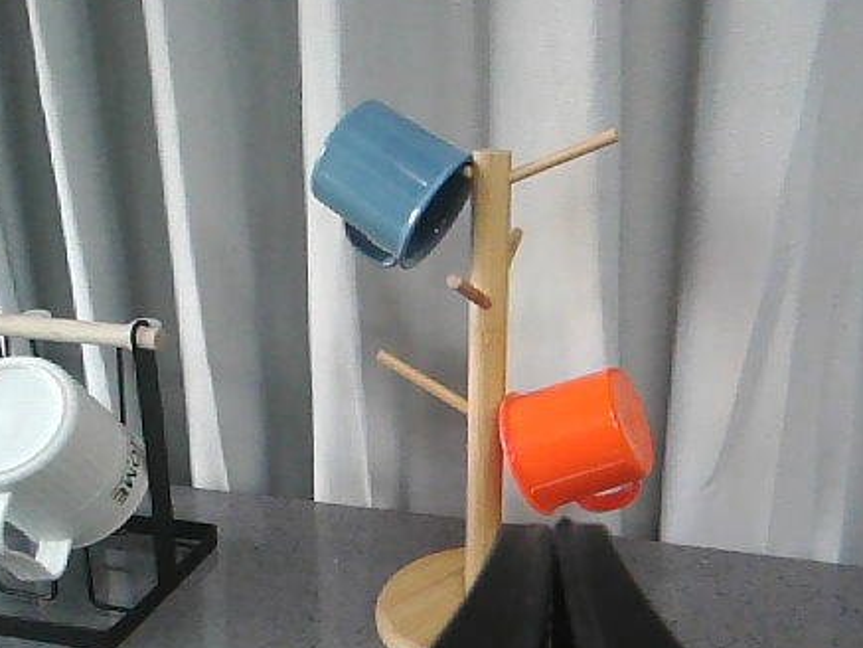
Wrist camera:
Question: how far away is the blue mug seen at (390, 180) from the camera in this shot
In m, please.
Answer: 0.52

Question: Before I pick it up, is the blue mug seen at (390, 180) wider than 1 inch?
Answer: Yes.

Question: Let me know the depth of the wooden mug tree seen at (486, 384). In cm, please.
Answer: 57

